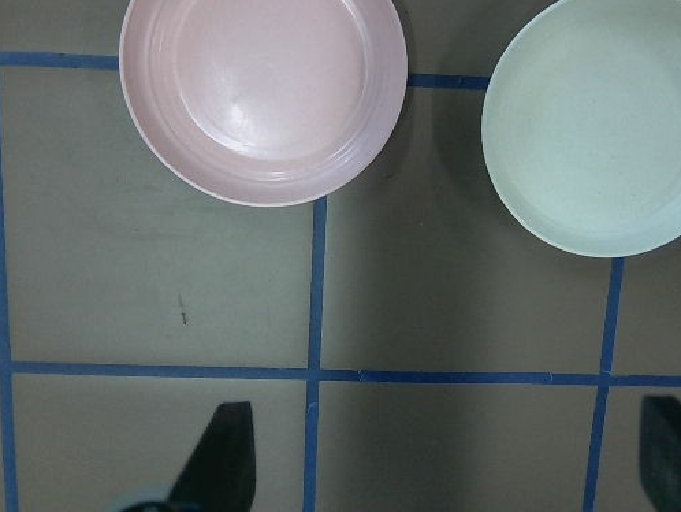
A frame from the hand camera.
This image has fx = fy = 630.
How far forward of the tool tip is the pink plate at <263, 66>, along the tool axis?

0.325 meters

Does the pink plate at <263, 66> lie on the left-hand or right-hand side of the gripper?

left

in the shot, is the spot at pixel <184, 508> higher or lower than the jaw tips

lower

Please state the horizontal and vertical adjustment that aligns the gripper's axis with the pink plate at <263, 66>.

left: 0.110 meters / up: 0.113 meters

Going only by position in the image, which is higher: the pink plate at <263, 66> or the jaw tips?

the pink plate at <263, 66>

